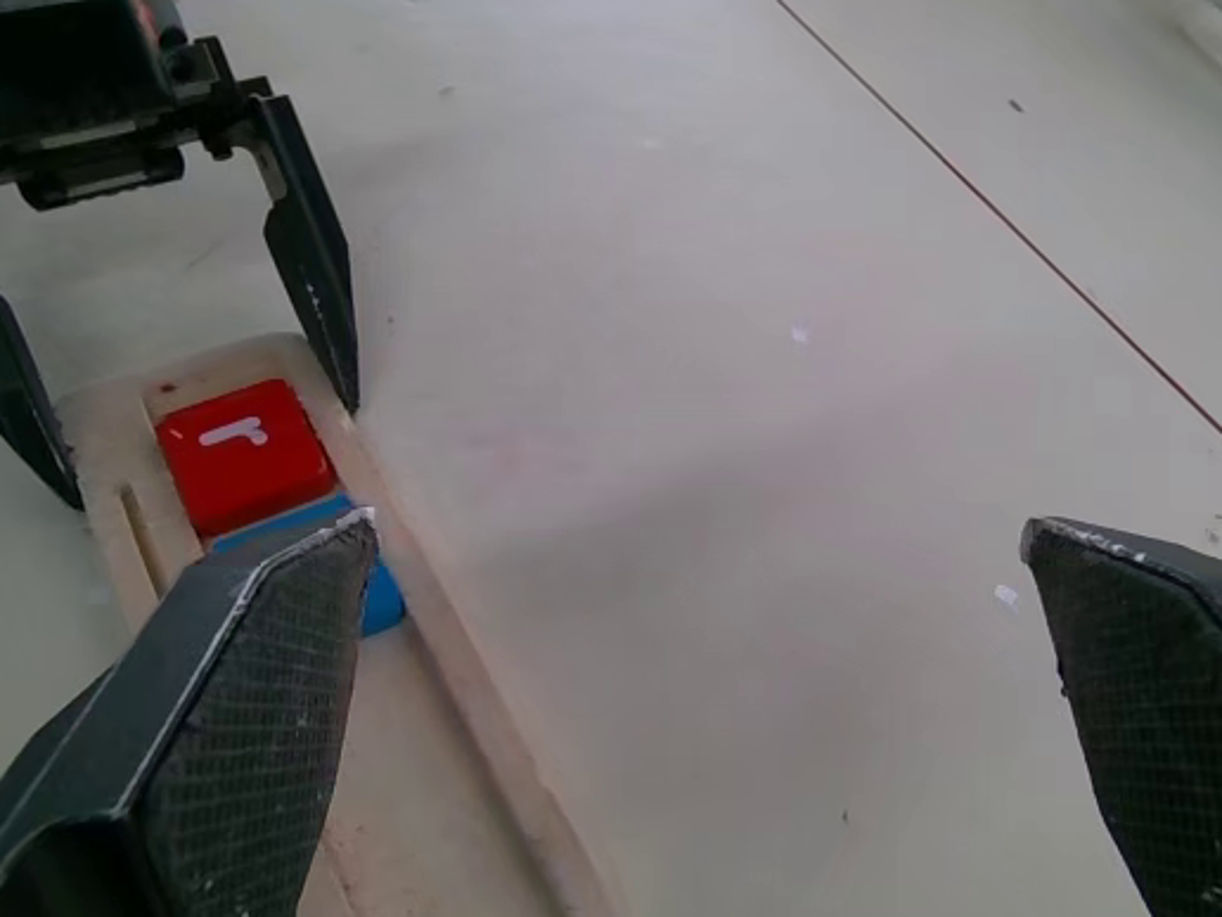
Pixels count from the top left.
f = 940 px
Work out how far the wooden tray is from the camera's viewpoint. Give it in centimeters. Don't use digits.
seventeen centimetres
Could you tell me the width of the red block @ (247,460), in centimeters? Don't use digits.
three centimetres
